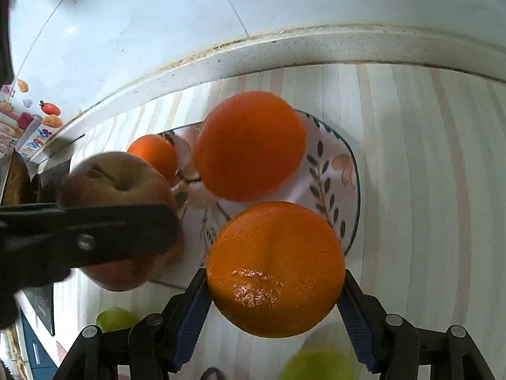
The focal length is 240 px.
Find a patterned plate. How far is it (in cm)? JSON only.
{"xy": [324, 184], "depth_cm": 17.9}
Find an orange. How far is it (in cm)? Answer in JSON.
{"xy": [275, 263], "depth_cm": 8.6}
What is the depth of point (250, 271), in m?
0.087
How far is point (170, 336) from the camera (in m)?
0.064
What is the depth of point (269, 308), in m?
0.084
